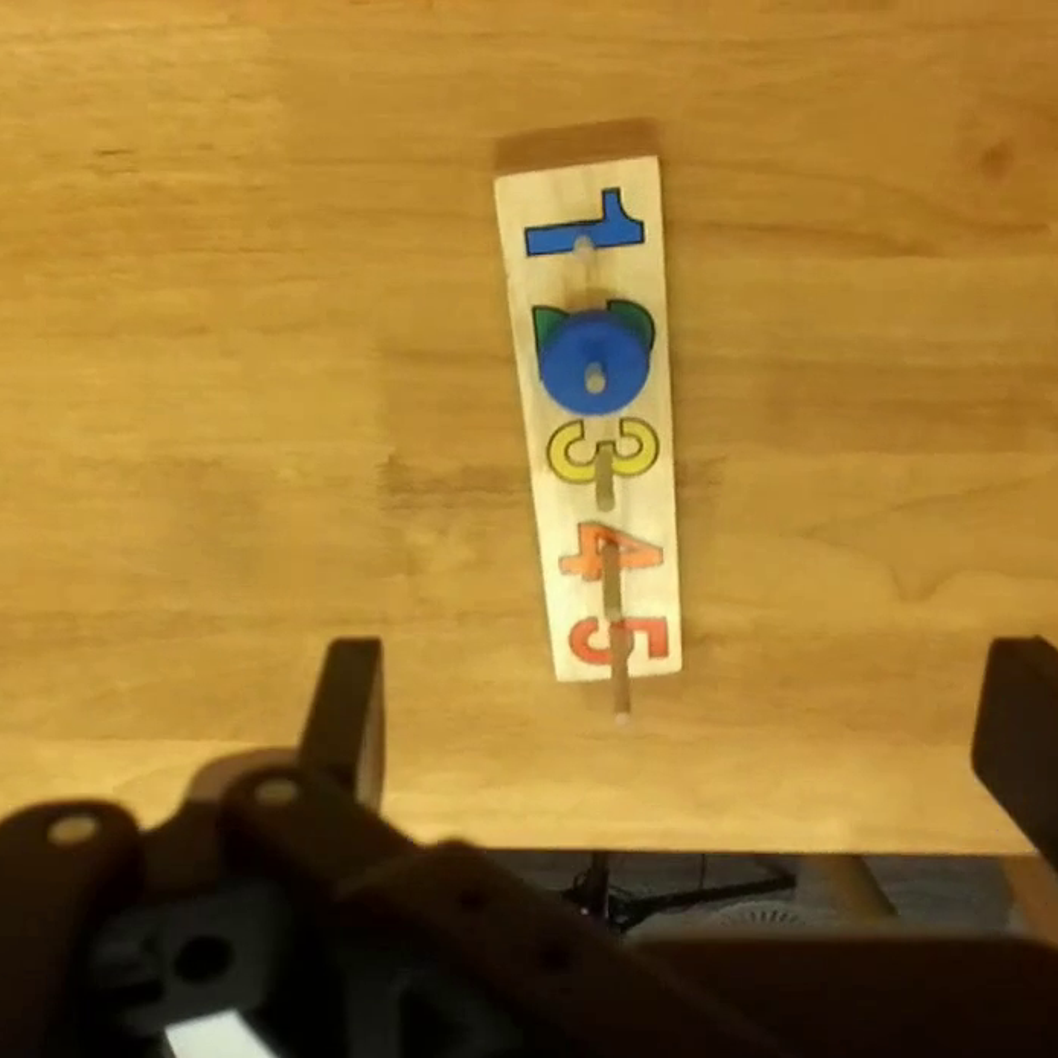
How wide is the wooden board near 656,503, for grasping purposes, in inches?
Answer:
~2.1 in
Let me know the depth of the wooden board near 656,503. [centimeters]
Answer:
~43.3 cm
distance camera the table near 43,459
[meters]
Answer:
~0.440 m
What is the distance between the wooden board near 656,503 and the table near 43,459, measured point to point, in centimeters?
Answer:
~24.1 cm
